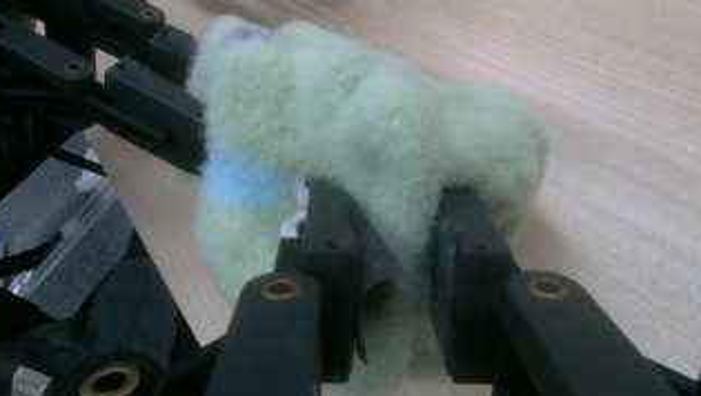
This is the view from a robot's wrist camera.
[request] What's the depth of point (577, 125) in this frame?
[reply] The distance between the lens and point (577, 125) is 5.6 in.
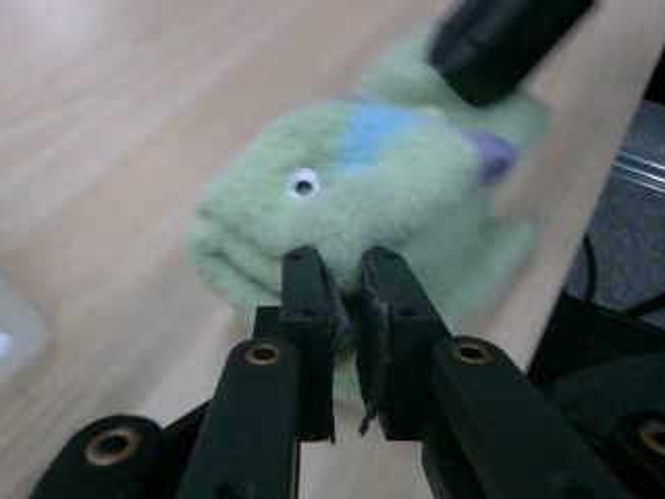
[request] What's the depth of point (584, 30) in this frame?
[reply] The distance between the lens and point (584, 30) is 10.3 in.
